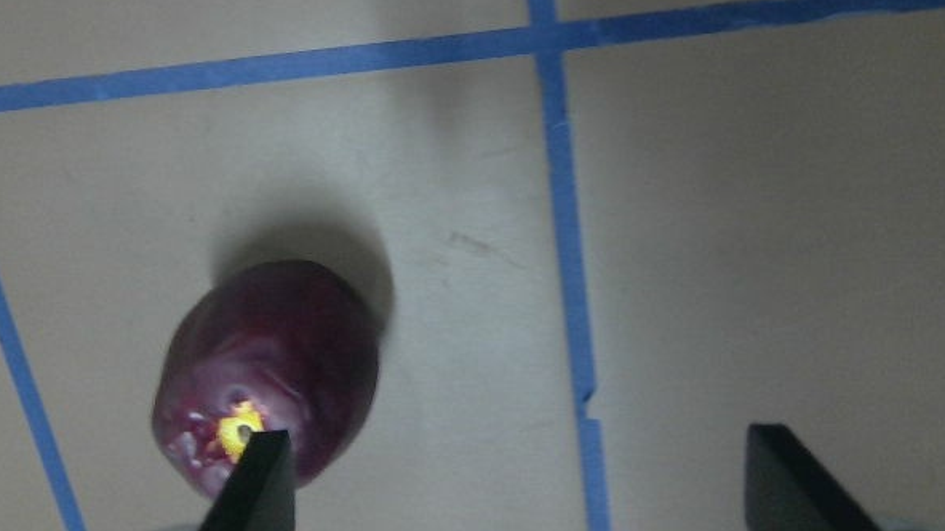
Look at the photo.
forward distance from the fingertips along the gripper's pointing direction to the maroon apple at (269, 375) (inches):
3.0
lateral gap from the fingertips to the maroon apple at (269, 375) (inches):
2.9 left
